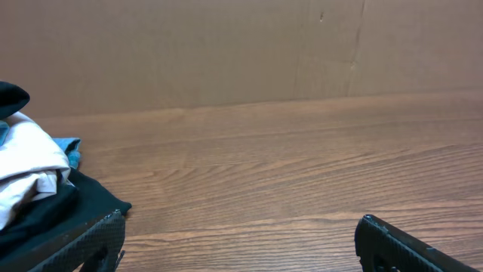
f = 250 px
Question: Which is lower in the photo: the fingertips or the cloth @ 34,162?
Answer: The fingertips

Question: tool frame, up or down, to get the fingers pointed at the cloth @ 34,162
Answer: Down

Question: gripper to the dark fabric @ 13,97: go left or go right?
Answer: Left

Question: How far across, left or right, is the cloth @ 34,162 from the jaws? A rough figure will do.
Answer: Left by 218 mm

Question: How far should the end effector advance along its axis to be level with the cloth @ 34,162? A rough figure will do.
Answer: About 145 mm

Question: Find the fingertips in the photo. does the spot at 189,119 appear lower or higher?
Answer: Higher

